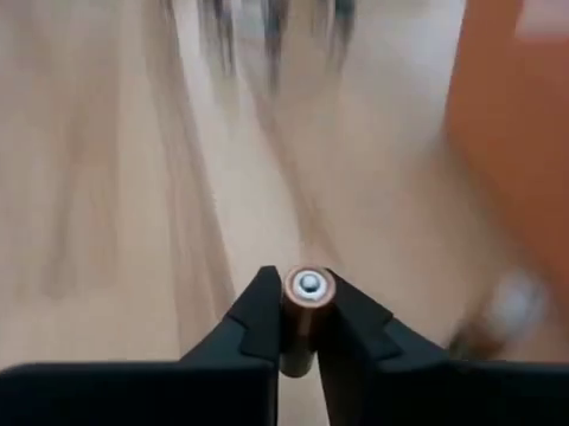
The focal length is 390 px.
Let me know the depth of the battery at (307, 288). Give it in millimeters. Looks like 86 millimeters.
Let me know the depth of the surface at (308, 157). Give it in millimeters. Looks like 221 millimeters.
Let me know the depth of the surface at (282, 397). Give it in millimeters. Looks like 132 millimeters.
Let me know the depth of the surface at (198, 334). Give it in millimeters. Looks like 147 millimeters.
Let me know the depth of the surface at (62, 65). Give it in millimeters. Looks like 283 millimeters.
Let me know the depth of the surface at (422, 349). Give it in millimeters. Looks like 64 millimeters.
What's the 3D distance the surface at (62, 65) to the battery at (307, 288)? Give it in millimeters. 294 millimeters
